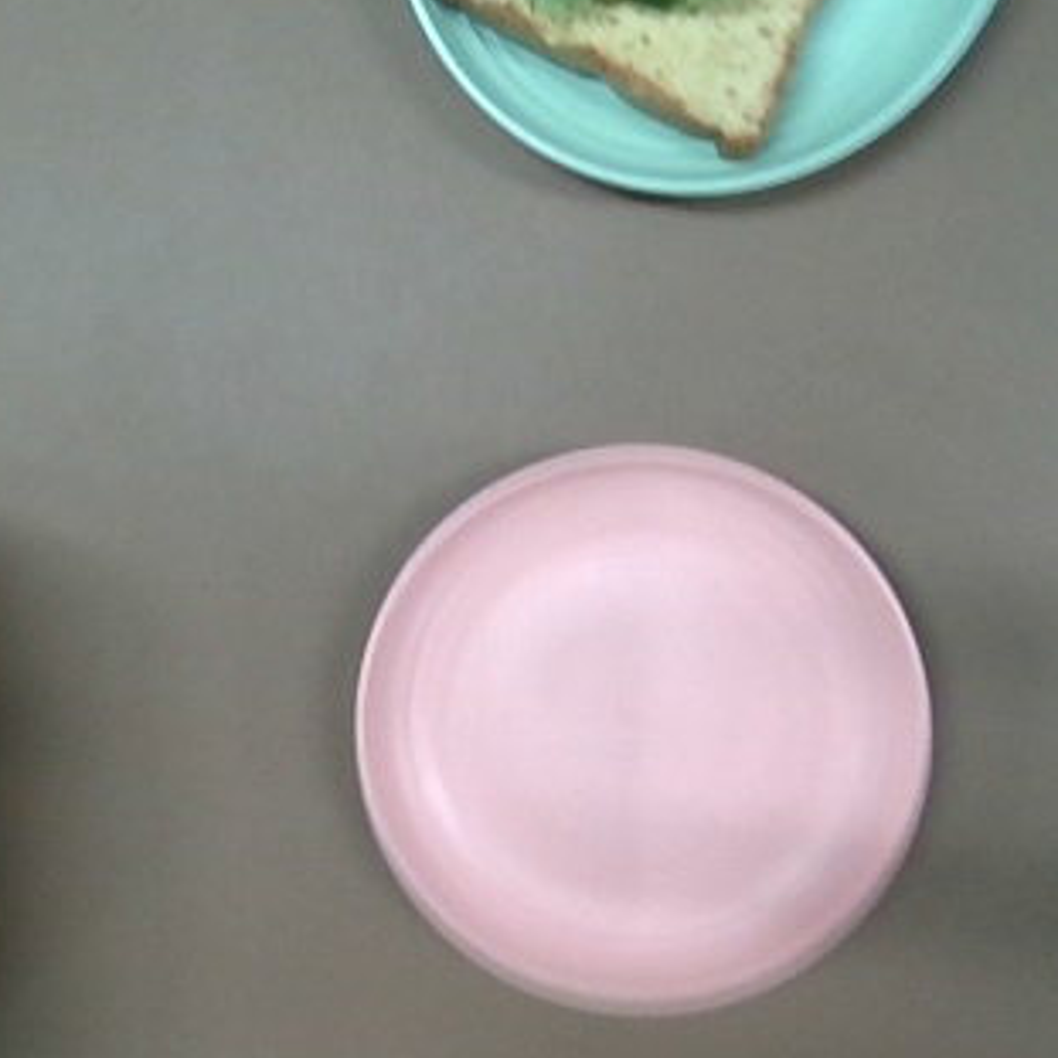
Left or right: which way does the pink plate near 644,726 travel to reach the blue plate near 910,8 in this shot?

right

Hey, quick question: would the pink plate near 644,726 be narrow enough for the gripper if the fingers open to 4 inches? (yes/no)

no

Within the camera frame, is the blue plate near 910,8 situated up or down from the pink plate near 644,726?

up

